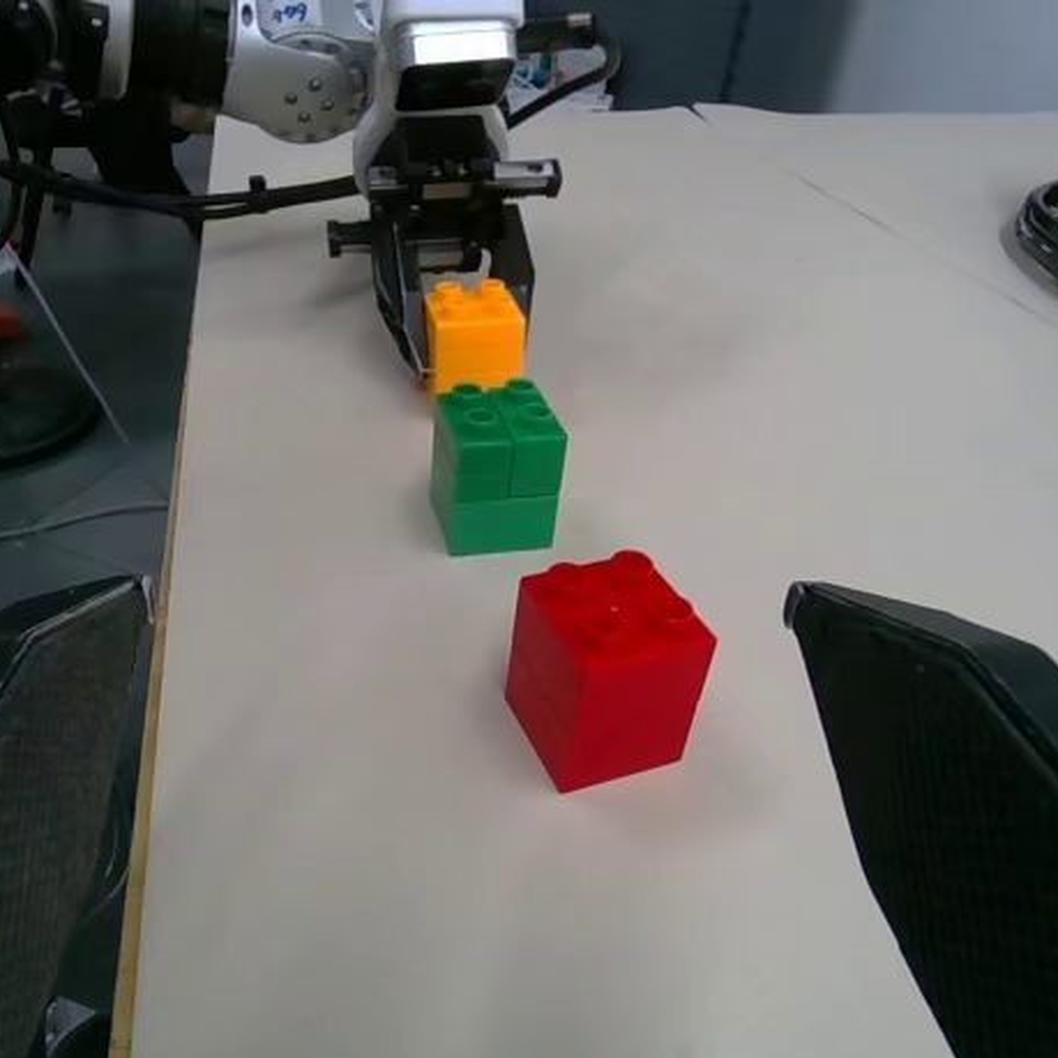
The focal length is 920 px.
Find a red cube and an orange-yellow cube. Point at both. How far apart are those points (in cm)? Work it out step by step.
Red cube: at (614, 651), depth ~ 17.6 cm
Orange-yellow cube: at (475, 328), depth ~ 30.0 cm
Difference in the image plane ~ 9.4 cm
Depth difference = 30.0 - 17.6 = 12.4 cm
Straight-line distance = sqrt(difference in the image plane**2 + depth difference**2) = sqrt(9.4**2 + 12.4**2) = 15.6 cm
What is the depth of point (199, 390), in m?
0.33
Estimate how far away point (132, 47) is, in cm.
35.7
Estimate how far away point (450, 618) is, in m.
0.24
